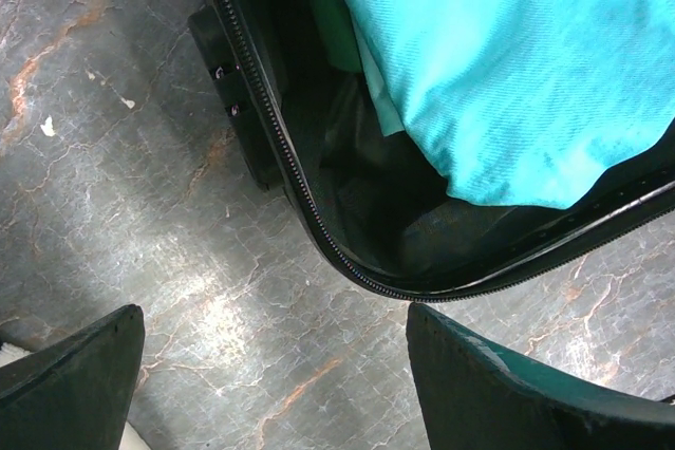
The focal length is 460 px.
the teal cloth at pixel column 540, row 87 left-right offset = right by 10.5 cm
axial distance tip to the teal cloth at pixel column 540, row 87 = 8.2 cm
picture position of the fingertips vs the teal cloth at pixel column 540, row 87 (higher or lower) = lower
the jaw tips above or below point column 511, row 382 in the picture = above
